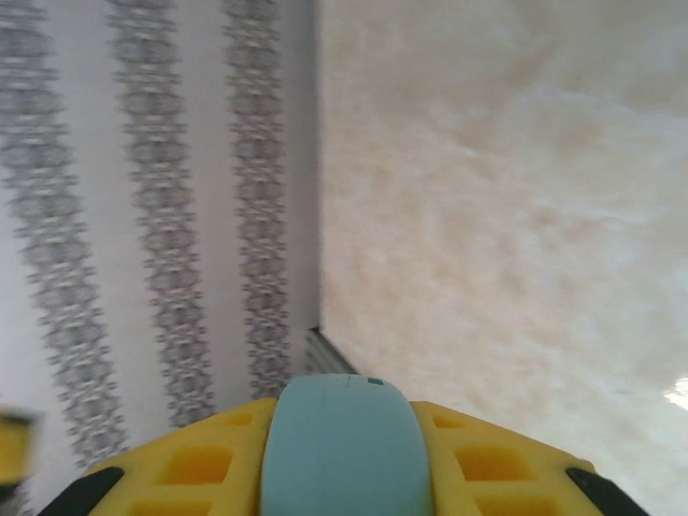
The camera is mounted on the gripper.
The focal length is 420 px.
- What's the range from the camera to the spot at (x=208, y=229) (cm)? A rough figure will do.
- 61 cm
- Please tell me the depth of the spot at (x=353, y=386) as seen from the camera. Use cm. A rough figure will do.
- 9 cm
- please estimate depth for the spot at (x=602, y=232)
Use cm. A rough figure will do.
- 24 cm
